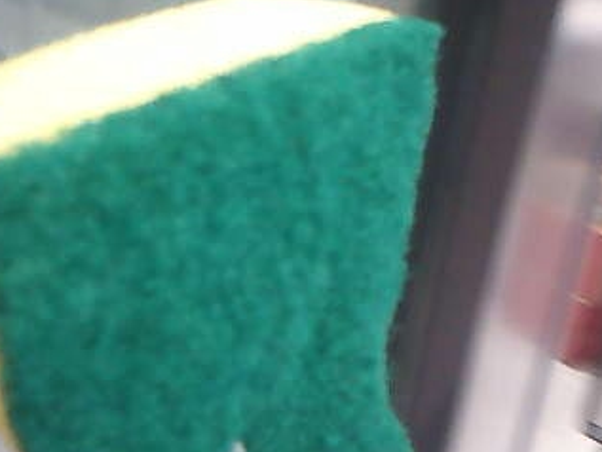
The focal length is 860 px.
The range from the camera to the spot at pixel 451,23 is 57cm.
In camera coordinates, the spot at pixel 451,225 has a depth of 61cm.
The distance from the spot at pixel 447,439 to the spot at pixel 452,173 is 20cm.
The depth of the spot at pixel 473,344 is 63cm.
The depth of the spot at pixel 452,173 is 60cm.
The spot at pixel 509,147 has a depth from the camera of 57cm.
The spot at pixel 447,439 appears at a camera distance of 65cm.
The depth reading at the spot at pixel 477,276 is 61cm.
